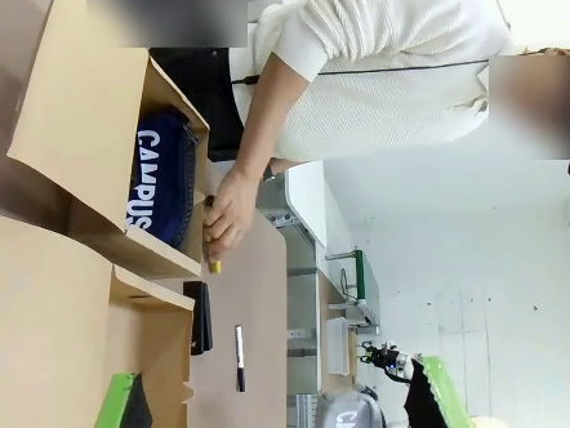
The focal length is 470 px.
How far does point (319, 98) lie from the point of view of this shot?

I'd estimate 85.2 centimetres.

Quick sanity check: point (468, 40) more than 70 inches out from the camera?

no

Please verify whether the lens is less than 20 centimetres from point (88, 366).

no

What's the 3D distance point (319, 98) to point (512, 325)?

Around 308.4 centimetres.

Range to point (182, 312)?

That's 59.8 centimetres.

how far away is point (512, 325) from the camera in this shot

Close to 321.9 centimetres.

